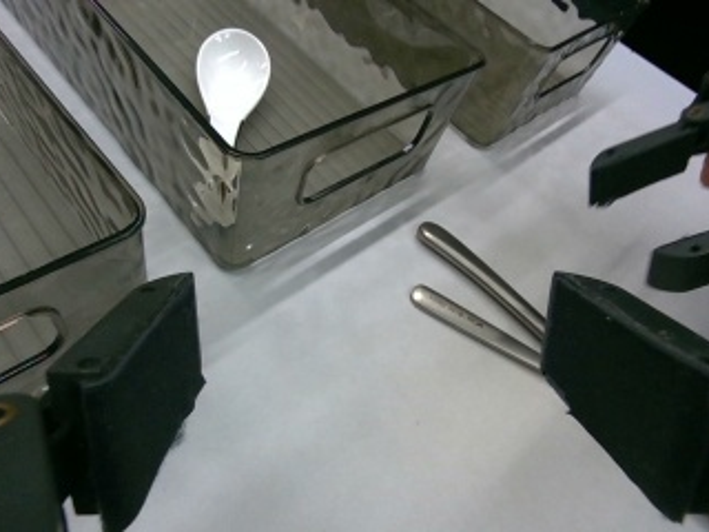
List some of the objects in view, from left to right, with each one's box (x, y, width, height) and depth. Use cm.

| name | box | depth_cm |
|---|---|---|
| clear gray plastic bin | [4, 0, 477, 268] | 31.3 |
| white spoon | [197, 29, 73, 117] | 28.2 |
| metal spoon handle | [410, 286, 131, 86] | 24.4 |
| clear gray plastic bin | [412, 0, 235, 146] | 26.7 |
| metal spoon handle | [417, 222, 128, 119] | 26.1 |

